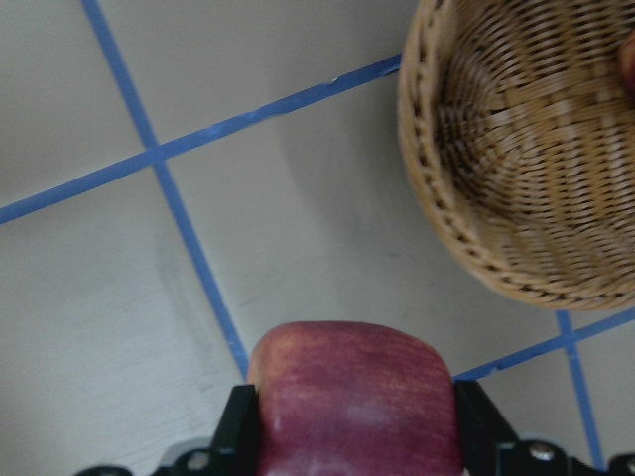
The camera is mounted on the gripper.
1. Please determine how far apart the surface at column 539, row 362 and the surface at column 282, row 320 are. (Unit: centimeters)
My estimate is 20.4 centimeters.
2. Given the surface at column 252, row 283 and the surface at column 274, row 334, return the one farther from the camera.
The more distant is the surface at column 252, row 283.
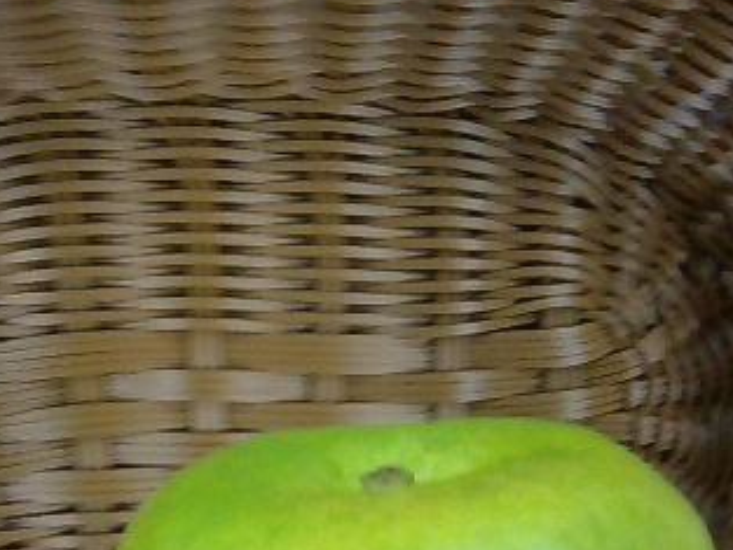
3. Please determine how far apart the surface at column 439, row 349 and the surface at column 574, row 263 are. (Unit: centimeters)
My estimate is 4.5 centimeters.
